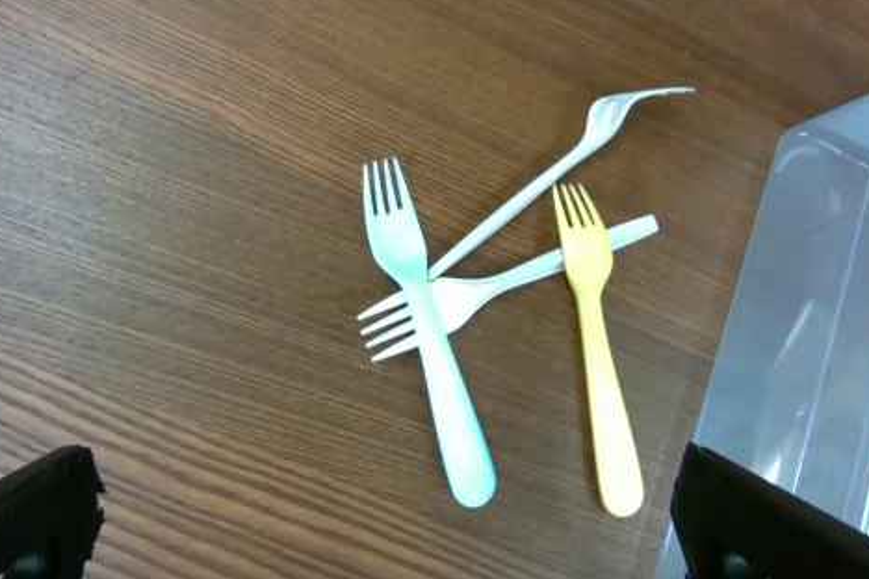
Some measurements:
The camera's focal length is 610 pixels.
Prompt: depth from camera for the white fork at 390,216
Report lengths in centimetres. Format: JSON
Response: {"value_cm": 27.1}

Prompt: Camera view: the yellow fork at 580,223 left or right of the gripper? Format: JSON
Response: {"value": "right"}

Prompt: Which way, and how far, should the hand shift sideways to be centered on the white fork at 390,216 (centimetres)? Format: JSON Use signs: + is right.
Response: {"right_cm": 0.1}

